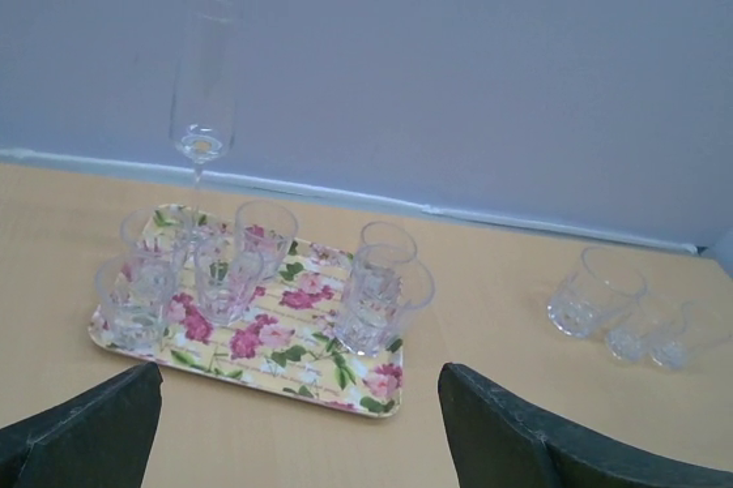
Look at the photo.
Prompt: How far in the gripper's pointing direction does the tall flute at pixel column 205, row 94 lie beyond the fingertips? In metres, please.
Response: Roughly 0.339 m

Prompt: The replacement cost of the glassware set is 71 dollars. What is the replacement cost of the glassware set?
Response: 71 dollars

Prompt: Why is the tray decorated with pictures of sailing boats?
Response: The tray is actually decorated with flowers and leaves, not sailing boats.

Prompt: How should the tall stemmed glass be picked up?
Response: Grip it gently by the stem and keep it upright, since it could tip or break easily.

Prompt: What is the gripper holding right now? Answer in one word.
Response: Nothing

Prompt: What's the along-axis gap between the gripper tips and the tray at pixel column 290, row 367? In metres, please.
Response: Roughly 0.191 m

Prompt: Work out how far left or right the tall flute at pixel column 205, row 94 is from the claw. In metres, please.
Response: 0.090 m to the left

